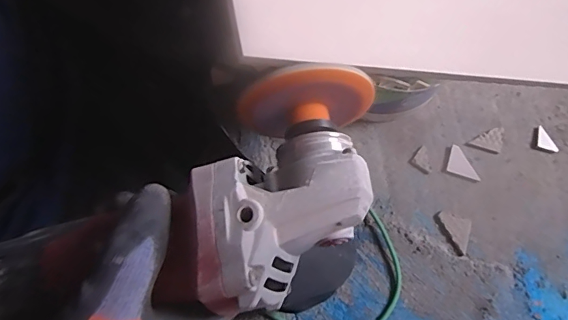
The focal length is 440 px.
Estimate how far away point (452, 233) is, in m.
0.72
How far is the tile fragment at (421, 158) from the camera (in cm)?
77.0
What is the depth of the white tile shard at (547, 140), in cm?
79.8
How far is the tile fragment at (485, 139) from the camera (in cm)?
80.0
